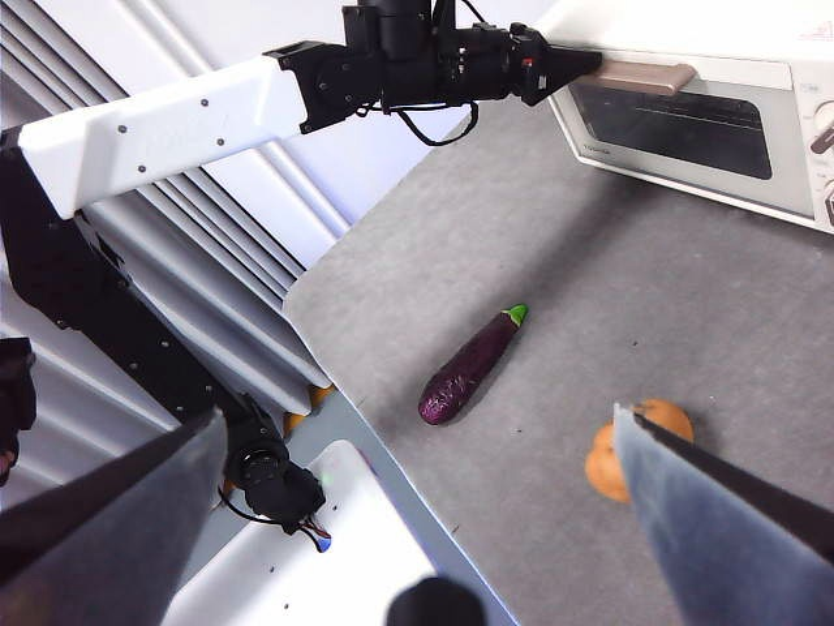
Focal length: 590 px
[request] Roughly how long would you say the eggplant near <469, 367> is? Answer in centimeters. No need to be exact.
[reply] 17 centimeters
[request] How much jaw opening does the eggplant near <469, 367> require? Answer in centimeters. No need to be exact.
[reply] 4 centimeters
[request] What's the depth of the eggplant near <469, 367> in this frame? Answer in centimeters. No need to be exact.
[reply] 62 centimeters
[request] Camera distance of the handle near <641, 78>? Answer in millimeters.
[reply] 494 millimeters
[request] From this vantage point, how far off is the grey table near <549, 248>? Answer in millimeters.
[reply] 706 millimeters
